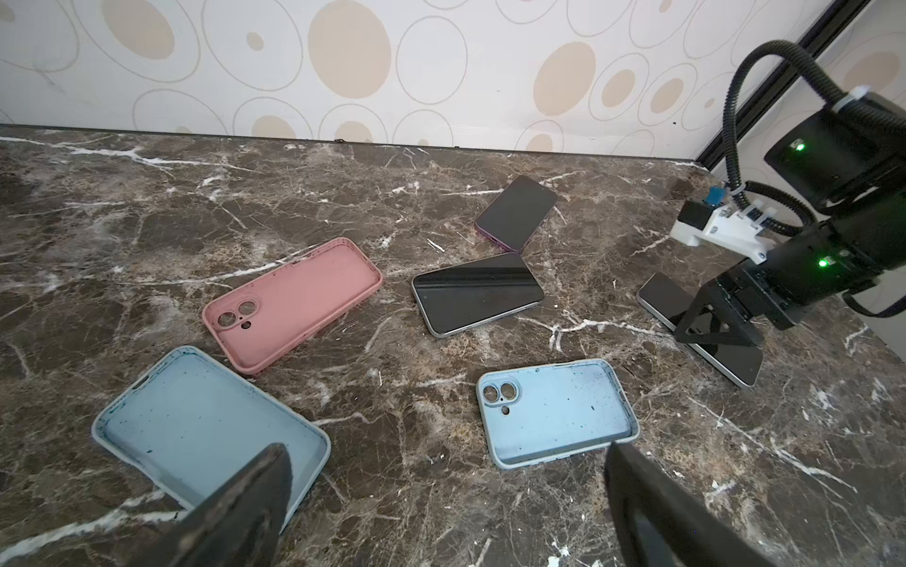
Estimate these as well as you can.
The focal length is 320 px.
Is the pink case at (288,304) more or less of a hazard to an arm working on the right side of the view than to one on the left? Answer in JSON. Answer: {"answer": "less"}
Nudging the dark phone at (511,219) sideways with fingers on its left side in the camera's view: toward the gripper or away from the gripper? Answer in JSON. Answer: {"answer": "away from the gripper"}
